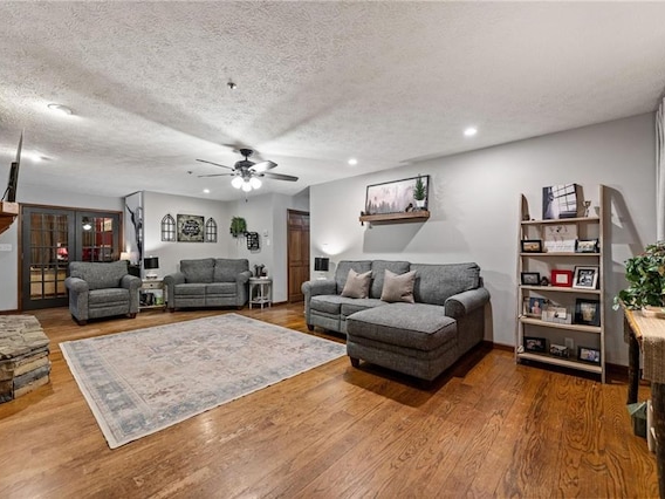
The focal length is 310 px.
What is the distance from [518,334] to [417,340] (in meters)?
1.38

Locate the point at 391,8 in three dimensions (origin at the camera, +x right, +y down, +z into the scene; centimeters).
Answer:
(31, -126, 159)

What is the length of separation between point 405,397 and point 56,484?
2184mm

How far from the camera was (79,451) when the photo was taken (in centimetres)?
181

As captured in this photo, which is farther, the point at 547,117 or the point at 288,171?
the point at 288,171

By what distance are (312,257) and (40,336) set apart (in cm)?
392

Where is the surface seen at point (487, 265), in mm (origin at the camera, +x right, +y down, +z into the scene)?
(1911, 194, 3755)

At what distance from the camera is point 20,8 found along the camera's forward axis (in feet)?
5.22

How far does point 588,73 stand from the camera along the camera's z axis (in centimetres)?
218

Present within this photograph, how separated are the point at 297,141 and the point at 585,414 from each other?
357 centimetres

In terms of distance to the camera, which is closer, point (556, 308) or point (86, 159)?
point (556, 308)

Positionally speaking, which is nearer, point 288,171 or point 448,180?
point 448,180

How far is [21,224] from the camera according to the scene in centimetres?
593

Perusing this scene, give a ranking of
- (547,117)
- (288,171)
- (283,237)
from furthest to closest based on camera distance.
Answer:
1. (283,237)
2. (288,171)
3. (547,117)

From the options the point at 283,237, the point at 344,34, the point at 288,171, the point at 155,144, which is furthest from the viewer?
the point at 283,237

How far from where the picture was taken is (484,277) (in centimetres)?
378

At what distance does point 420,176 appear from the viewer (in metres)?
4.35

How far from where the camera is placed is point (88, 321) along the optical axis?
16.5 ft

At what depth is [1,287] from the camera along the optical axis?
18.7 feet

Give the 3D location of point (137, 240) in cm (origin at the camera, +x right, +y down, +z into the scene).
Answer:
(-426, -19, 668)

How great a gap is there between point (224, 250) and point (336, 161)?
4.66m

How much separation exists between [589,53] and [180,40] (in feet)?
8.41

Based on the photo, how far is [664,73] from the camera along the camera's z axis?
217 centimetres
